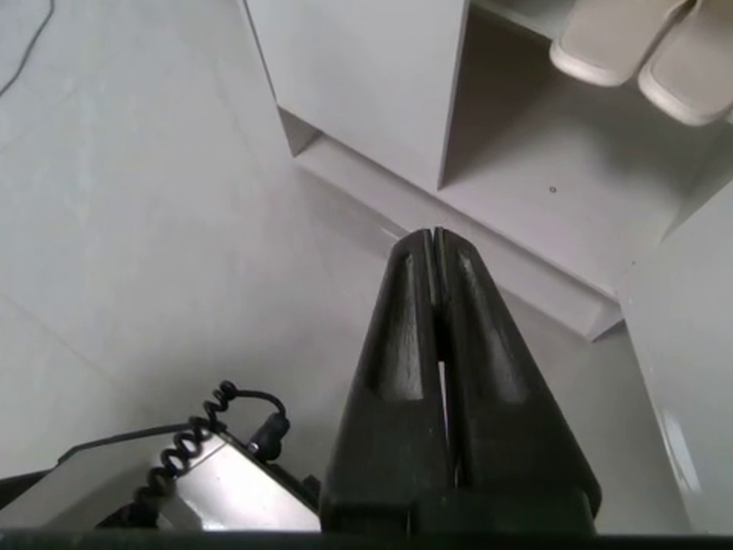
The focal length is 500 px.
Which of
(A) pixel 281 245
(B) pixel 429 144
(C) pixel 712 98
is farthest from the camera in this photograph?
(A) pixel 281 245

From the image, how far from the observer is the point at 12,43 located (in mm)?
1099

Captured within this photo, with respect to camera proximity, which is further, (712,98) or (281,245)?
(281,245)

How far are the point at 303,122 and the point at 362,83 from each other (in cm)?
27.4

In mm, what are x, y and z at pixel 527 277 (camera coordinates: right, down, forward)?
(266, 3, 814)

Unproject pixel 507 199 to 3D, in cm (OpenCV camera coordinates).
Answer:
(20.2, -10.8, 70.7)

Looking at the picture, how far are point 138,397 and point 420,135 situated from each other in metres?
0.581

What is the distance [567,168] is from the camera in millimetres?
713

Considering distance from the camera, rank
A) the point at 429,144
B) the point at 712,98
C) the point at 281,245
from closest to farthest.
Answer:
the point at 712,98
the point at 429,144
the point at 281,245

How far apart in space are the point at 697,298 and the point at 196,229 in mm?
761

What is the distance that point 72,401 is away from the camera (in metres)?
0.808

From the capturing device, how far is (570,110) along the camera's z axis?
746 millimetres

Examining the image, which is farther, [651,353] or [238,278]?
[238,278]

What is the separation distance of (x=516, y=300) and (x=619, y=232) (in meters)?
0.207

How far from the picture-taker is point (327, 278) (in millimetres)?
849

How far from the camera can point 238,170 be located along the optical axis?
943 mm

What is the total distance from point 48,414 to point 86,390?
0.209ft

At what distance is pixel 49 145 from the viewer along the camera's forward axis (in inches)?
39.15

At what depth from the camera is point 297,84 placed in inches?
27.95

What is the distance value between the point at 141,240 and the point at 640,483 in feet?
2.933

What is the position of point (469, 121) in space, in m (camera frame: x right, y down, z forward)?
(0.156, -0.231, 0.750)

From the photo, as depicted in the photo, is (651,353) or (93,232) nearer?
(651,353)

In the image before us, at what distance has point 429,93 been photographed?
561 mm
